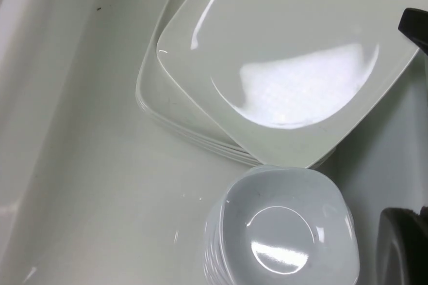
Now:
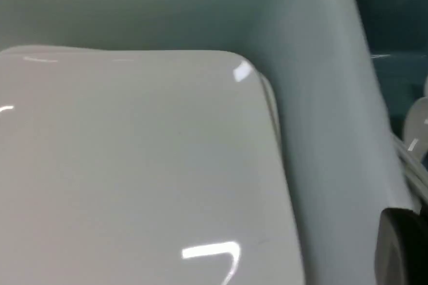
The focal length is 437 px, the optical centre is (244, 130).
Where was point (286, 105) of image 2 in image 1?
hidden
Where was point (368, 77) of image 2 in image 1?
hidden
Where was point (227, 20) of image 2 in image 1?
out of view
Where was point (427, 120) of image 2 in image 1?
out of view
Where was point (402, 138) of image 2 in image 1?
out of view
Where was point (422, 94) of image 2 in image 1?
out of view
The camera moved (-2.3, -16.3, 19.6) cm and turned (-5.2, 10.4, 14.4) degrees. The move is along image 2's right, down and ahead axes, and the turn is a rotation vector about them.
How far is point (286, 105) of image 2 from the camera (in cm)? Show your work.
Same point in image 1: hidden, so can't triangulate
Depth by eye: about 38.3 cm
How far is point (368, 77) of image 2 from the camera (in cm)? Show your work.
Same point in image 1: hidden, so can't triangulate
Depth by eye: about 29.9 cm
